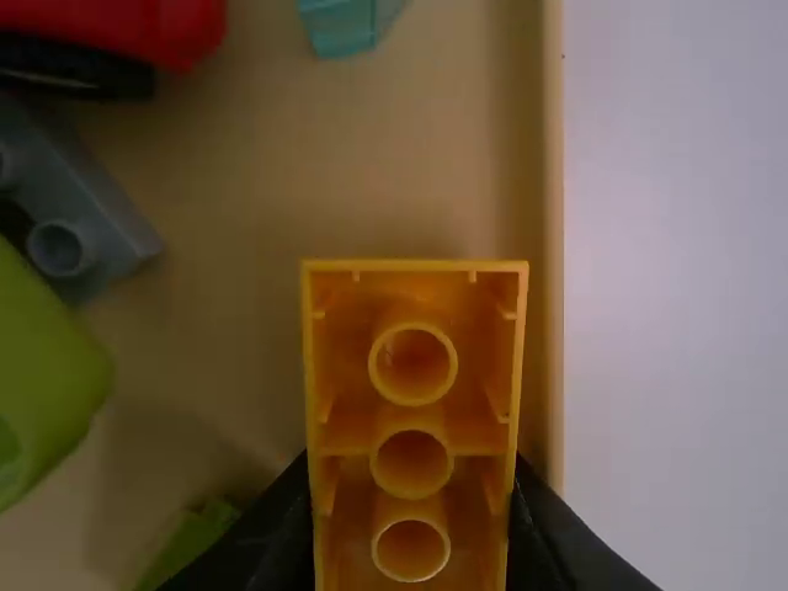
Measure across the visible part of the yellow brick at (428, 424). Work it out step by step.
True size: about 3.2 cm
Endpoints: (307, 424), (517, 424)
Size in pixels = 517 - 307 = 210 px
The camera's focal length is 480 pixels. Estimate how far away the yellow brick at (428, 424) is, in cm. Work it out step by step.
Depth = focal length * true size / size in pixels = 480 * 3.2 / 210 = 7.3 cm
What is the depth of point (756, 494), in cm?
11.4
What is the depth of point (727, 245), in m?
0.098
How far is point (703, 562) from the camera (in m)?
0.118
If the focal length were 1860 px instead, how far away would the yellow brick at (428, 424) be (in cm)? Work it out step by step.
Depth = focal length * true size / size in pixels = 1860 * 3.2 / 210 = 28.3 cm
